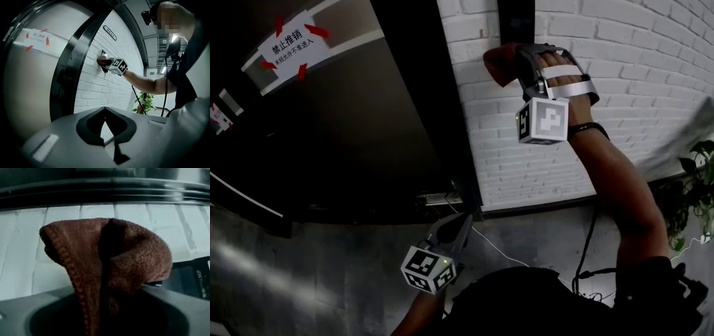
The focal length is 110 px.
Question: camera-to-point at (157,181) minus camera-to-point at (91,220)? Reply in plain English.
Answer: 52mm farther.

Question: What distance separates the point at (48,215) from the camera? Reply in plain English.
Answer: About 191mm from the camera.

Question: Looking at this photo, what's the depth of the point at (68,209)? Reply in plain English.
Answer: Its depth is about 193mm.

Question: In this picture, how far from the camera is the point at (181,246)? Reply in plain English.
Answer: The depth is 173mm.

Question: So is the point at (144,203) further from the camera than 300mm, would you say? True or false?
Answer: False.

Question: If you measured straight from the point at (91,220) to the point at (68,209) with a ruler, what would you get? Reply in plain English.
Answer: That's roughly 108mm.

